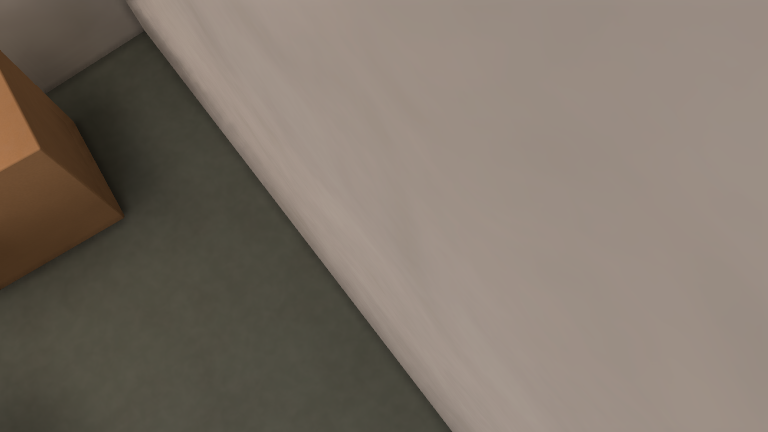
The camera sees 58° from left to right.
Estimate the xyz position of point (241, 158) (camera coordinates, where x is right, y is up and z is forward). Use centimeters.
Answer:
(-56.7, 22.9, 275.1)

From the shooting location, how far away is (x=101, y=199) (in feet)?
8.17

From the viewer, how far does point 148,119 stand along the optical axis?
9.268ft

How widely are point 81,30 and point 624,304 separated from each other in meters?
2.81

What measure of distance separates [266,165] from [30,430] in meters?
1.36

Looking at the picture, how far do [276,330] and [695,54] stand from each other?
2396 mm

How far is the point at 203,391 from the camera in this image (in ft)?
8.08

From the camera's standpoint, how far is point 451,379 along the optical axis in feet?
4.62

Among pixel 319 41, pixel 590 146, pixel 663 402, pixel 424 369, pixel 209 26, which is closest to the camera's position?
pixel 590 146

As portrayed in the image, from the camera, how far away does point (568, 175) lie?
36.2 centimetres

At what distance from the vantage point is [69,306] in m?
2.58

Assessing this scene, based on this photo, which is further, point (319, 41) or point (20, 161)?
point (20, 161)

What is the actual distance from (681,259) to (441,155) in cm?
23.7

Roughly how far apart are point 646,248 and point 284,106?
0.76 metres

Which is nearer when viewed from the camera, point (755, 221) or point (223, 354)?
point (755, 221)

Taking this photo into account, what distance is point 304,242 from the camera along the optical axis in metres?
2.63

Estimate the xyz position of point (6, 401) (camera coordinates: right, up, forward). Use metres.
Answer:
(-1.353, -0.665, 2.478)

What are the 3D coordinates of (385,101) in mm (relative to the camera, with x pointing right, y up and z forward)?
(1, 93, 562)

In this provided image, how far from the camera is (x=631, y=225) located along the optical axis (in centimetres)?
33.8

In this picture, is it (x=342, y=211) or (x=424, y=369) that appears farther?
(x=424, y=369)

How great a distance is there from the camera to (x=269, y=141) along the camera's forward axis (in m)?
1.50

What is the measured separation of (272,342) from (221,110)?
88.0 cm

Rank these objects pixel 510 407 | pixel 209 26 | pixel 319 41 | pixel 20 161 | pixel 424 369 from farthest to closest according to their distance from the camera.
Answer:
pixel 20 161, pixel 424 369, pixel 209 26, pixel 510 407, pixel 319 41
